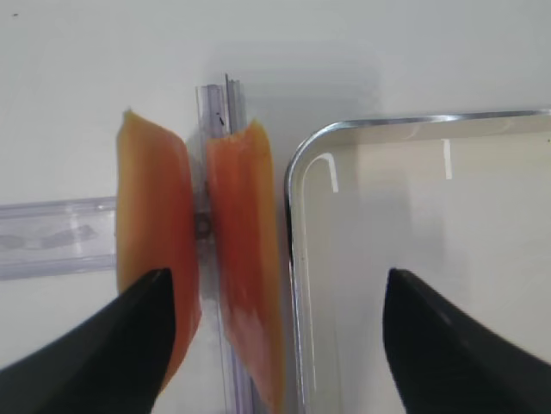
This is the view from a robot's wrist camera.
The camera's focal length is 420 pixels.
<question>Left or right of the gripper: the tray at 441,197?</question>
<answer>right</answer>
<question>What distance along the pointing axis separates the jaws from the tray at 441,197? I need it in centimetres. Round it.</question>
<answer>about 10 centimetres</answer>
